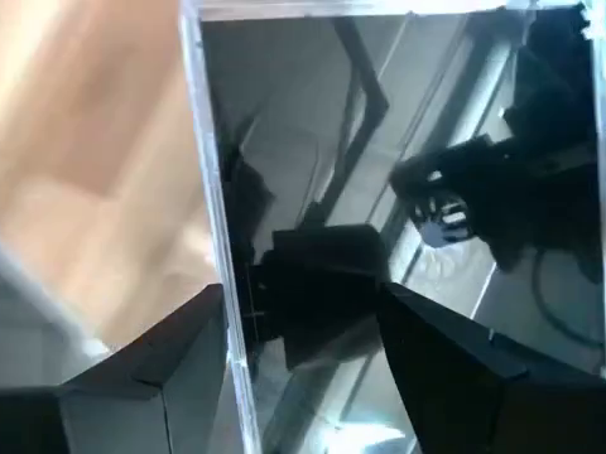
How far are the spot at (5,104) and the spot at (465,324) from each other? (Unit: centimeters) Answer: about 13.5 centimeters
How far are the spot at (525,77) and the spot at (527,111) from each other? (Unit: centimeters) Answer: about 1.0 centimeters
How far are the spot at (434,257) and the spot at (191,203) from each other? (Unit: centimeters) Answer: about 12.1 centimeters
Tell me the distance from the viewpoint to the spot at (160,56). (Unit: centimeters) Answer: about 15.3 centimeters
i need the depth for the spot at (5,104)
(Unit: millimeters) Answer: about 114 millimeters
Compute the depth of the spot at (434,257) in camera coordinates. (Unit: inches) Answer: about 4.9 inches
